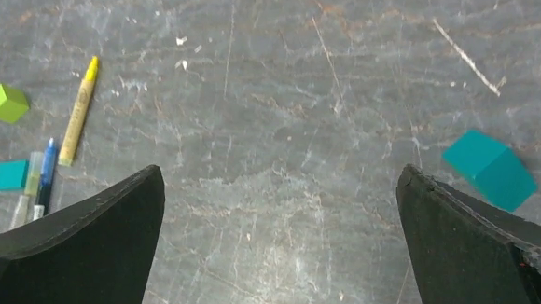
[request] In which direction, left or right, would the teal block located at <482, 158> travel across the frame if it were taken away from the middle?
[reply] right
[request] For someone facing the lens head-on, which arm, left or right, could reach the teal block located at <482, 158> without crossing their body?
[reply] left
